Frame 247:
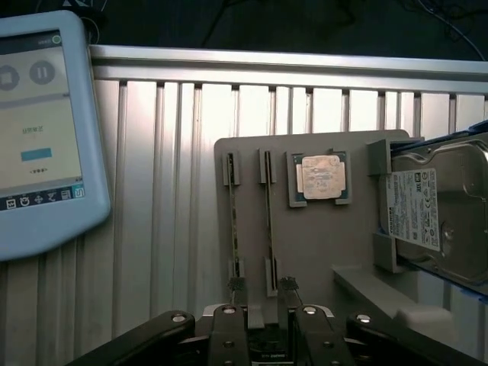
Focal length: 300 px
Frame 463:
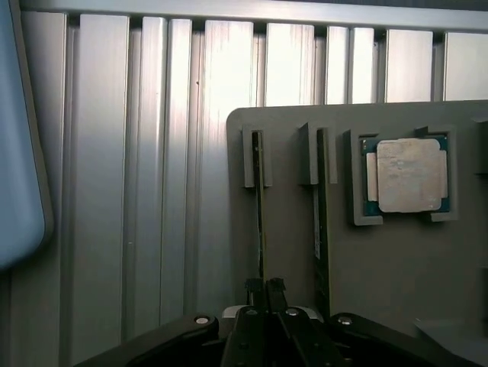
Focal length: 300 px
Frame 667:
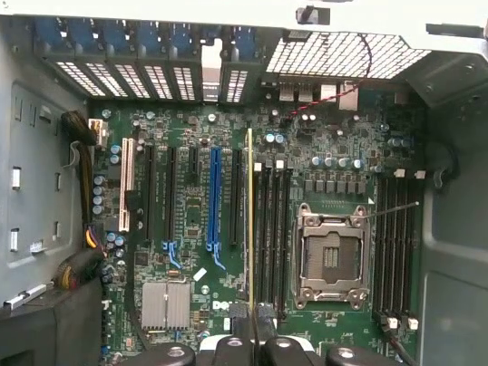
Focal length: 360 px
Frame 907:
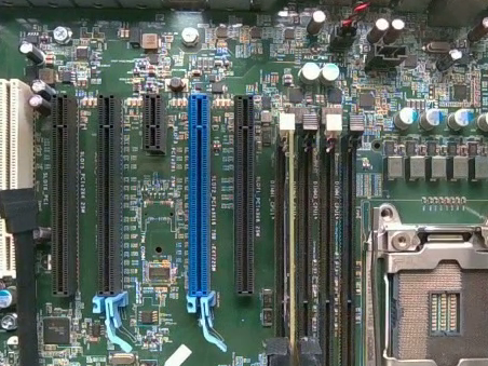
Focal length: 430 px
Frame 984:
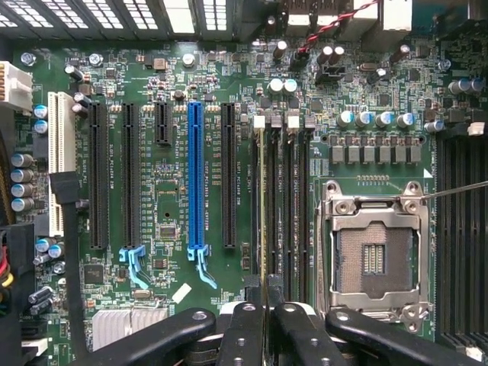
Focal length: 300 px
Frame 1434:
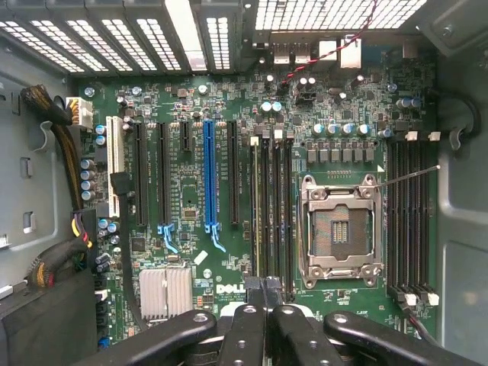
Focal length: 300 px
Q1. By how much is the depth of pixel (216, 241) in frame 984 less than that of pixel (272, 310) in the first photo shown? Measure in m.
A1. 0.114 meters

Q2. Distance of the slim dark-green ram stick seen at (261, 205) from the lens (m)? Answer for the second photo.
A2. approx. 0.172 meters

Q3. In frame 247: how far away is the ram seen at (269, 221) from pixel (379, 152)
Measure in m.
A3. approx. 0.127 meters

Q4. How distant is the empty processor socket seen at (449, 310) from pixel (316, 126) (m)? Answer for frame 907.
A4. approx. 0.108 meters

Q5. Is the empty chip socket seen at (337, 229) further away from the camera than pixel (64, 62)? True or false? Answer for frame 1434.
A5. true

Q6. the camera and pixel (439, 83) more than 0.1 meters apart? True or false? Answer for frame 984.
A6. true

